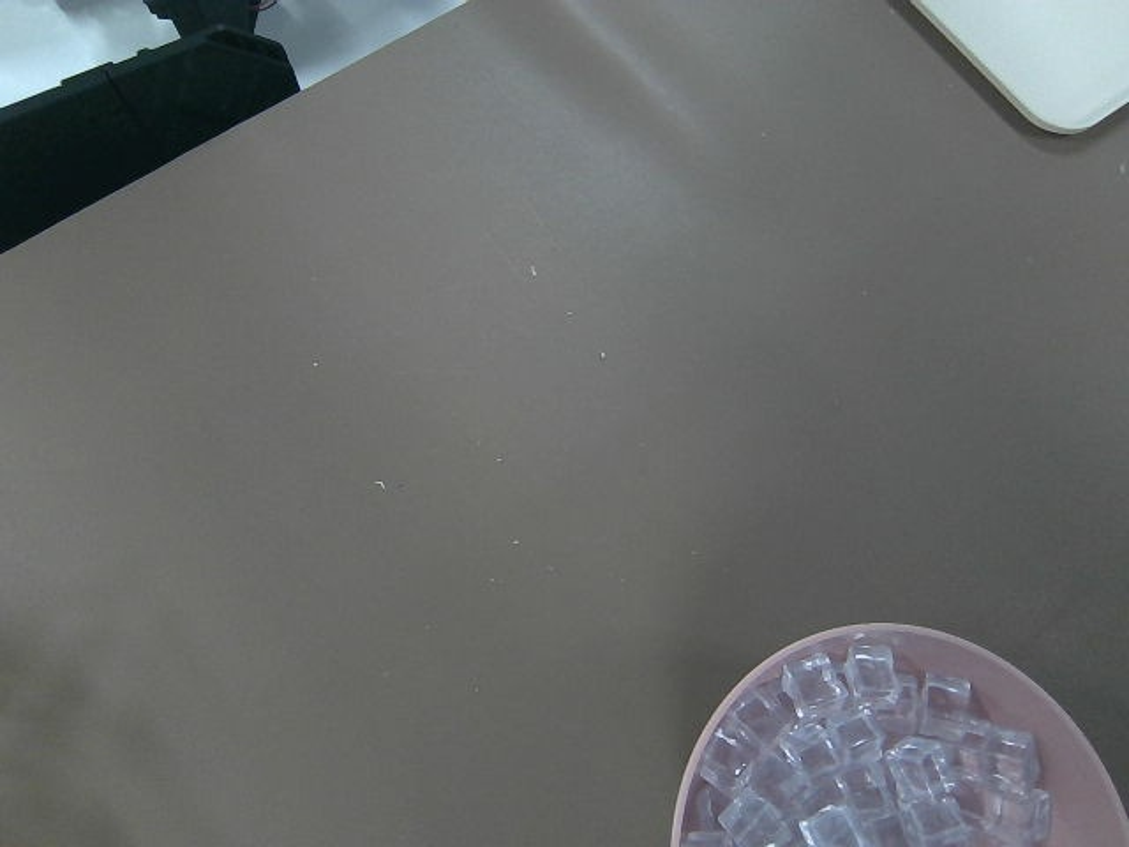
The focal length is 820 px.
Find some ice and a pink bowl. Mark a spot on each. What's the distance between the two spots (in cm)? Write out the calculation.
Ice: at (808, 680), depth ≈ 38.8 cm
Pink bowl: at (1087, 819), depth ≈ 36.1 cm
Gap across the image ≈ 12.8 cm
Depth gap = 38.8 - 36.1 = 2.7 cm
Straight-line distance = √(gap across the image² + depth gap²) = √(12.8² + 2.7²) = 13.1 cm
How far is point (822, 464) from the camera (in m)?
0.49
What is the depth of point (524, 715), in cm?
43.8
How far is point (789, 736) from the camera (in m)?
0.39
